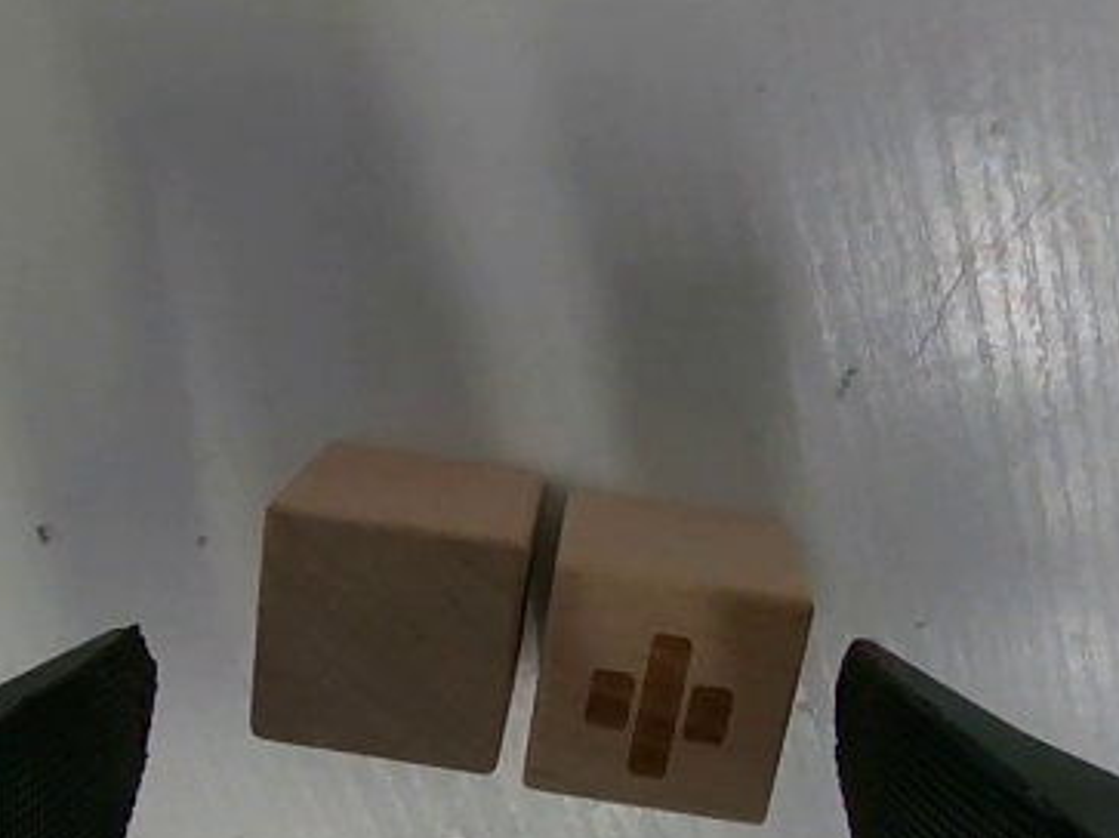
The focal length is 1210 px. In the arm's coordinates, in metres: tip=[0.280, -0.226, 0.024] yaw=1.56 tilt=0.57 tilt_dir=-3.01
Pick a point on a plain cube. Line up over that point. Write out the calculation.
Plain cube: at (399, 556)
Where the gripper would land: (487, 662)
Offset right in the picture ≈ -0.009 m
Offset up in the picture ≈ 0.017 m
Picture right, in the arm's axes = (cos(yaw), sin(yaw)) = (cos(1.56), sin(1.56)) = (0.011, 1.000)
Picture up, in the arm's axes = (-sin(yaw), cos(yaw)) = (-1.000, 0.011)
Move = offset right × picture right + offset up × picture up = -0.009 × (0.011, 1.000) + 0.017 × (-1.000, 0.011) = (-0.017, -0.009) m
New position = tip + move = (0.280, -0.226) + (-0.017, -0.009) = (0.263, -0.235) m
Length of the move = √((-0.017)² + (-0.009)²) = 0.019 m
Lined up before moving (within 0.02 m)? 0.019 < 0.02, so yes
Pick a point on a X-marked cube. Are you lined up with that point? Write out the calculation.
X-marked cube: at (679, 611)
Where the gripper would land: (487, 662)
Offset right in the picture ≈ 0.023 m
Offset up in the picture ≈ 0.011 m
Picture right, in the arm's axes = (cos(yaw), sin(yaw)) = (cos(1.56), sin(1.56)) = (0.011, 1.000)
Picture up, in the arm's axes = (-sin(yaw), cos(yaw)) = (-1.000, 0.011)
Move = offset right × picture right + offset up × picture up = 0.023 × (0.011, 1.000) + 0.011 × (-1.000, 0.011) = (-0.011, 0.023) m
New position = tip + move = (0.280, -0.226) + (-0.011, 0.023) = (0.269, -0.203) m
Length of the move = √((-0.011)² + 0.023²) = 0.025 m
Lined up (within 0.02 m)? 0.025 ≥ 0.02, so no
